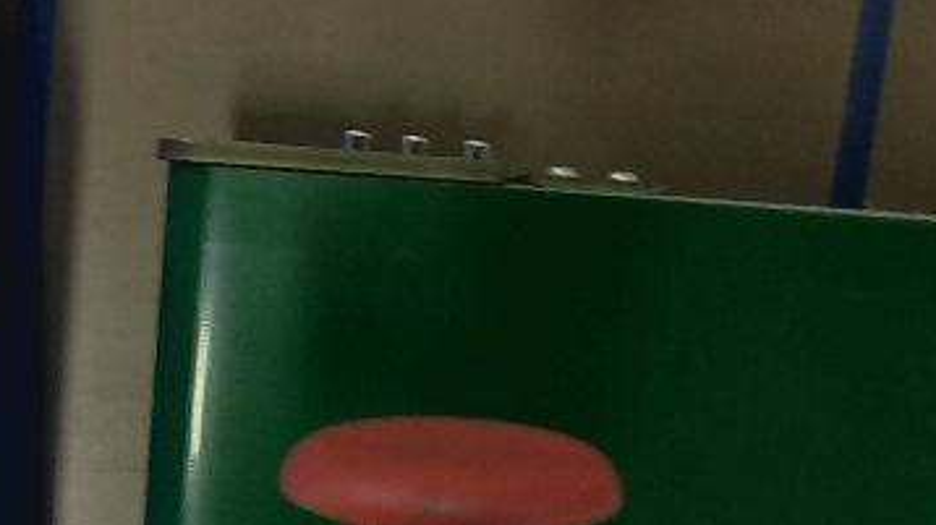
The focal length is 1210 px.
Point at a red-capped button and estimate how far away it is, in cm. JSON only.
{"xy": [458, 497], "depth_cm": 14.0}
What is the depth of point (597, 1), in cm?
35.0
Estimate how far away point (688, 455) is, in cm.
29.5
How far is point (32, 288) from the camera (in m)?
0.355
